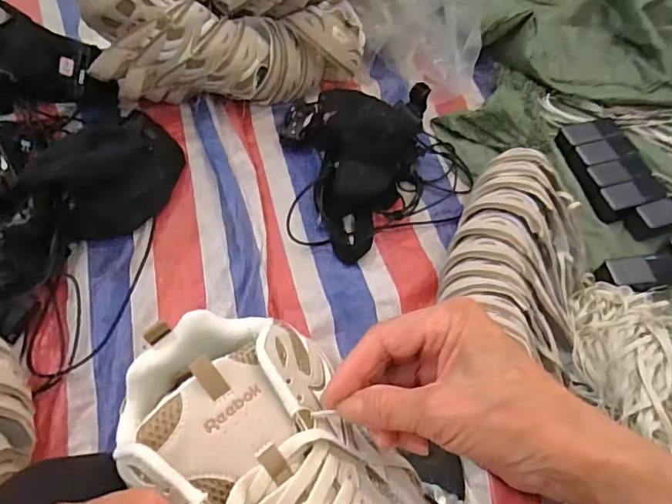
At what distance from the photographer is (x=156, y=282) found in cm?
82.7

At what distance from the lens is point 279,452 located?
0.265 metres

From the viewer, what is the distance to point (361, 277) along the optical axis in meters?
0.859

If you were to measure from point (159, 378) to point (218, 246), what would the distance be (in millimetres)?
576

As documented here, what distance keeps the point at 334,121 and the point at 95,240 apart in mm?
471

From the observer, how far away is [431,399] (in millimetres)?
233

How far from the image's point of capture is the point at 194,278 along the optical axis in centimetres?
84.0

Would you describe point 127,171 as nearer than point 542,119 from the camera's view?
Yes

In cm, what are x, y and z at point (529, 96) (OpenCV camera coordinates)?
(41.5, -33.2, 107.6)

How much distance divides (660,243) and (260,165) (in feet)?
2.445

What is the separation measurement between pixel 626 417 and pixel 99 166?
0.834 metres

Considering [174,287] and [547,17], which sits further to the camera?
[547,17]

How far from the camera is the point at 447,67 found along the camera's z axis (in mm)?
1038

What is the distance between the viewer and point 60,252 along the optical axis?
818 mm

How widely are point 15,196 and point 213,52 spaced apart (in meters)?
0.410

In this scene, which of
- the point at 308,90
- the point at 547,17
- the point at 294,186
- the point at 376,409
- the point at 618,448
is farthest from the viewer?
the point at 547,17

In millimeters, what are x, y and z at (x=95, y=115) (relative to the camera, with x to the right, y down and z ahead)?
(-474, -267, 989)

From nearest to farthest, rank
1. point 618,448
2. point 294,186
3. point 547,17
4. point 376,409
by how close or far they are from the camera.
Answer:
1. point 618,448
2. point 376,409
3. point 294,186
4. point 547,17

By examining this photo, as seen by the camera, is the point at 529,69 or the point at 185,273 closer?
the point at 185,273

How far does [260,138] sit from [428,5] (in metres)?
0.462

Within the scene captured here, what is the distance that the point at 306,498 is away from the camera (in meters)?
0.257

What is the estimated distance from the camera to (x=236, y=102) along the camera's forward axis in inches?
40.08

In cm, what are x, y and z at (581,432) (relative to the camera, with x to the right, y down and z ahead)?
(10.6, 7.8, 21.7)
